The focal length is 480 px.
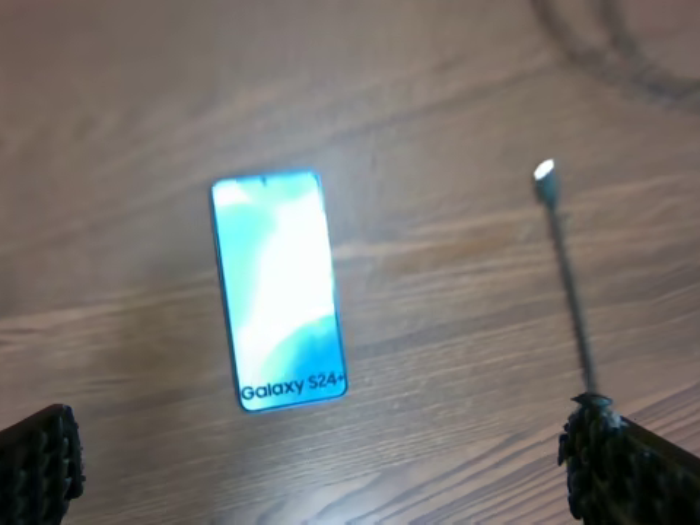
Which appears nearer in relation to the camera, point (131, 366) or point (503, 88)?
point (131, 366)

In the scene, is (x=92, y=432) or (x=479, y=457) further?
(x=479, y=457)

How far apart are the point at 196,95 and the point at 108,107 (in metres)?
0.060

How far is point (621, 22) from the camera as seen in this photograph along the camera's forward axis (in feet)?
1.316

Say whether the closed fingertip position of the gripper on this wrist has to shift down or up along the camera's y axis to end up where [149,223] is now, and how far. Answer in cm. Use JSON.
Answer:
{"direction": "up", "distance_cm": 6.0}

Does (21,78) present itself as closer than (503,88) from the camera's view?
Yes

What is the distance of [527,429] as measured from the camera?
1.197ft

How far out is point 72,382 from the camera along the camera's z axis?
29.7cm

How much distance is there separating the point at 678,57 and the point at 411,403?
0.357 m

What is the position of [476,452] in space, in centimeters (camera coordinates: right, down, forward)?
(9.2, 14.0, 35.5)

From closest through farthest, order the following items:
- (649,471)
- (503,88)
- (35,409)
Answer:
1. (649,471)
2. (35,409)
3. (503,88)

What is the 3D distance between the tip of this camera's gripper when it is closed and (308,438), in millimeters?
252

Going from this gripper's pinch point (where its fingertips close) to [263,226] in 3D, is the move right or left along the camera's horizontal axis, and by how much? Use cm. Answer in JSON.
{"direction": "left", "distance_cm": 5.1}

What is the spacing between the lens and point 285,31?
1.117 feet

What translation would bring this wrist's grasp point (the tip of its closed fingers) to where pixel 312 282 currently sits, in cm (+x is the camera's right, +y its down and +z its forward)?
(-1.7, -2.0, 23.5)

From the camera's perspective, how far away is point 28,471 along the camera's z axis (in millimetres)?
68

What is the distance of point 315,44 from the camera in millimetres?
345

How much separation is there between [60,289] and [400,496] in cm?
27.6

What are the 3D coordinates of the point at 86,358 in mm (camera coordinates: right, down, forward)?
(-175, 64, 300)

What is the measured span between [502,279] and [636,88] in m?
0.196

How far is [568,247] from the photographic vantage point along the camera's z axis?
1.244 ft

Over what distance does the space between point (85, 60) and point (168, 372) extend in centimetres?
22.1

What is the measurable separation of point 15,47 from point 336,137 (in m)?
0.227

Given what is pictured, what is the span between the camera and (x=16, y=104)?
29.8 centimetres

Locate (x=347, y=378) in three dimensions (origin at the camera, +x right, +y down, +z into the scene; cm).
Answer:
(-0.2, 8.2, 33.5)

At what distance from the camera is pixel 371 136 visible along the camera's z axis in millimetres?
350

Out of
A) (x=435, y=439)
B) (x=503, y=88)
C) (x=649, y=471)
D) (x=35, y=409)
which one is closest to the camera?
(x=649, y=471)
